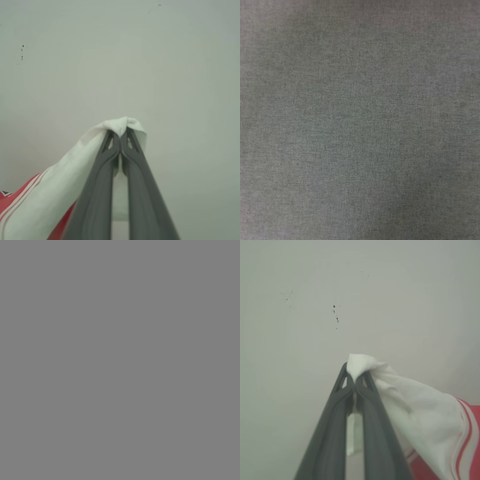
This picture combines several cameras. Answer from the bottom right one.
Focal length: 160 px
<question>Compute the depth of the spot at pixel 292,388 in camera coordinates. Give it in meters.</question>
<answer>Approximately 0.343 m</answer>
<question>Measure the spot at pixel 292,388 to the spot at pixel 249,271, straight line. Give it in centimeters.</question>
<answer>Approximately 24.4 cm</answer>
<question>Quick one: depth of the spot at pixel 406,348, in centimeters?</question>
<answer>Approximately 37.9 cm</answer>
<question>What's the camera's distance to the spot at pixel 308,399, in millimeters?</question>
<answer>Approximately 353 mm</answer>
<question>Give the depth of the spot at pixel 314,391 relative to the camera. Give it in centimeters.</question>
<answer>Approximately 35.3 cm</answer>
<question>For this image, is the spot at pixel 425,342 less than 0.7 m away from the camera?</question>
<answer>Yep</answer>
